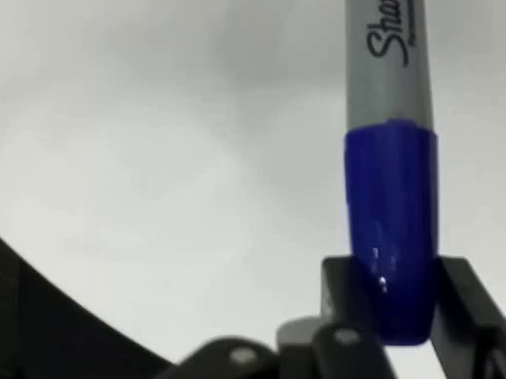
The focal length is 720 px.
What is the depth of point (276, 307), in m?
0.37
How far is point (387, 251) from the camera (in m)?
0.16
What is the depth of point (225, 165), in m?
0.33
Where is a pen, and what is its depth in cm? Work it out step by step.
Location: (390, 83)
Endpoints: (346, 108), (431, 106)
Size in pixels = sqrt((431 - 346)^2 + (108 - 106)^2) = 85 px
True size ≈ 2.0 cm
Distance = focal length * true size / size in pixels = 720 * 2.0 / 85 = 16.9 cm
